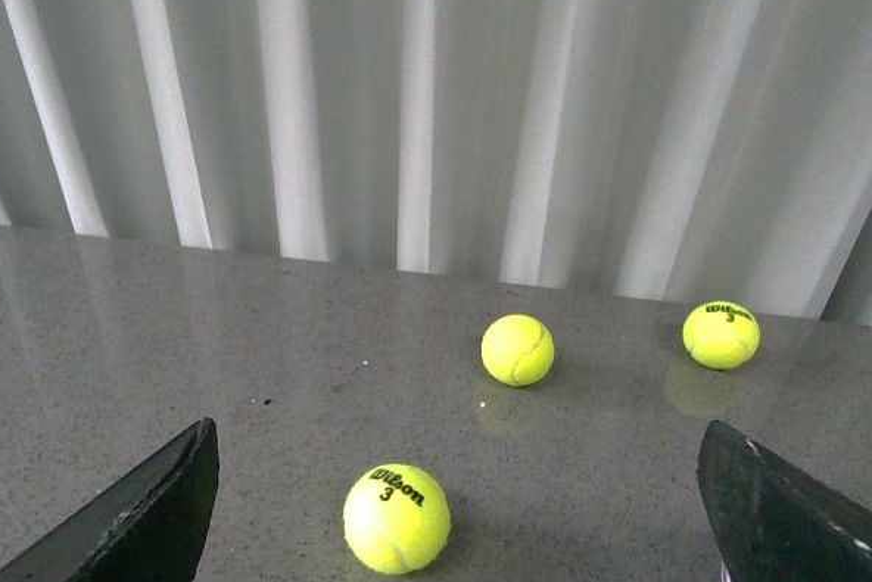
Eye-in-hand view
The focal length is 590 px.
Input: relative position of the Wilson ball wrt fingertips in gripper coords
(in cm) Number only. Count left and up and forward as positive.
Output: +1.1, -20.9, +16.7
